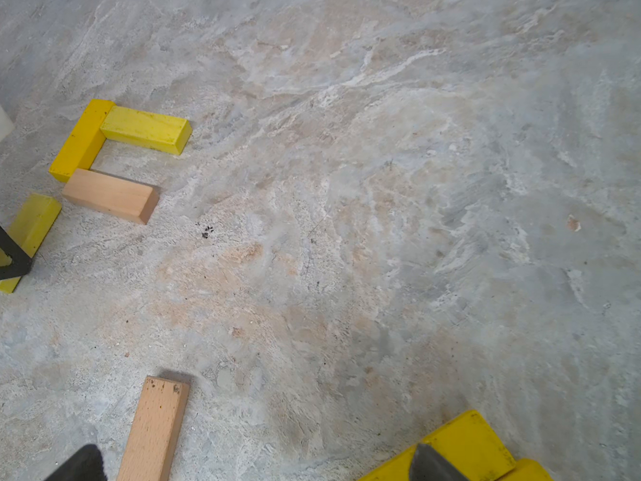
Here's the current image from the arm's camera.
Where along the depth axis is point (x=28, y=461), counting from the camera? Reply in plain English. The range from the camera to point (x=28, y=461) is 0.182m.
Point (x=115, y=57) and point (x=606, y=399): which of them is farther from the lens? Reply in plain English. When point (x=115, y=57) and point (x=606, y=399) are compared by camera distance, the farther is point (x=115, y=57).
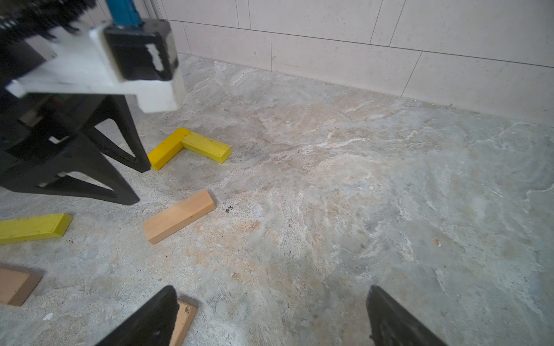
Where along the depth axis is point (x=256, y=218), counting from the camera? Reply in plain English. The range from the camera to point (x=256, y=218) is 0.264m.
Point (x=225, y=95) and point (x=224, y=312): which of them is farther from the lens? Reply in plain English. When point (x=225, y=95) and point (x=224, y=312) are compared by camera distance, the farther is point (x=225, y=95).
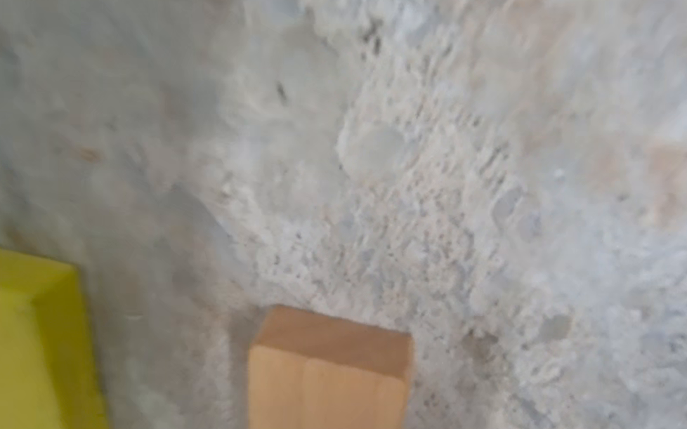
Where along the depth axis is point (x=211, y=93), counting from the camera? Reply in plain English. The range from the camera to point (x=211, y=93) is 0.078m.
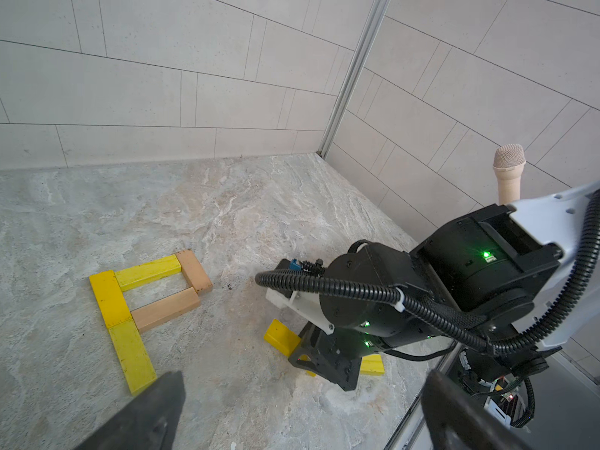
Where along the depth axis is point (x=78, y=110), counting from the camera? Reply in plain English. The range from the camera to point (x=78, y=110) is 0.507m.
